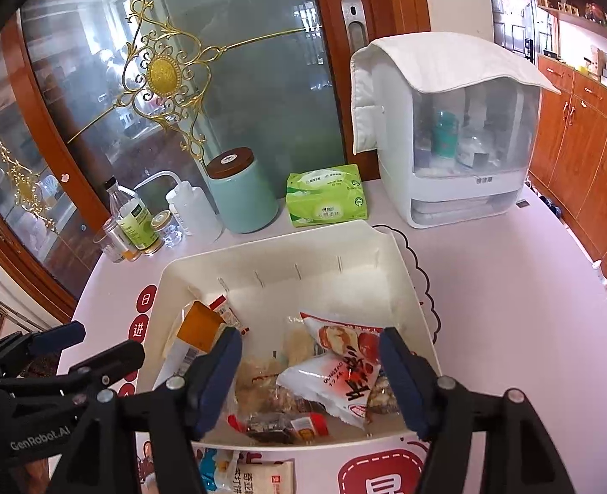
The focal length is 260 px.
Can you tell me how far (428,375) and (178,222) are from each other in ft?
1.714

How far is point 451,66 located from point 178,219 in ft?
1.716

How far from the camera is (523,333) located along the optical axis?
0.232m

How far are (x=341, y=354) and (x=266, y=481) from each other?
0.170 meters

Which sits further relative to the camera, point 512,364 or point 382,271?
point 382,271

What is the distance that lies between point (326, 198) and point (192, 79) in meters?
0.326

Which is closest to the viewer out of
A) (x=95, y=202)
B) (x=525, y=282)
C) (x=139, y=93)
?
(x=525, y=282)

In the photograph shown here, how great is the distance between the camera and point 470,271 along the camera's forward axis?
0.318 meters

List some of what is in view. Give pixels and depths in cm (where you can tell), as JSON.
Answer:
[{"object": "cracker pack", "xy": [263, 484]}, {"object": "red-and-white crisp bag", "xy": [343, 370], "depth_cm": 19.4}]

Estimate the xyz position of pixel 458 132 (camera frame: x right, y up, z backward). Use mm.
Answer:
(206, 158, -277)

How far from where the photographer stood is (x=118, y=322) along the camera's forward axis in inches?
15.53

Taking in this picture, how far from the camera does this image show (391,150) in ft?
1.124

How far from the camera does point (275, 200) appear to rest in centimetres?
47.5

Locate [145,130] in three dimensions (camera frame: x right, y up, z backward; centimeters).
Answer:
(-31.6, 23.8, -40.9)

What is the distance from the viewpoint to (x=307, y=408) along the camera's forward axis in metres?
0.210

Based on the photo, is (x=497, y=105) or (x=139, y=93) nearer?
(x=497, y=105)

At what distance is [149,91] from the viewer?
1.151 feet

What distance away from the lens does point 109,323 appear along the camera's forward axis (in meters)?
0.398
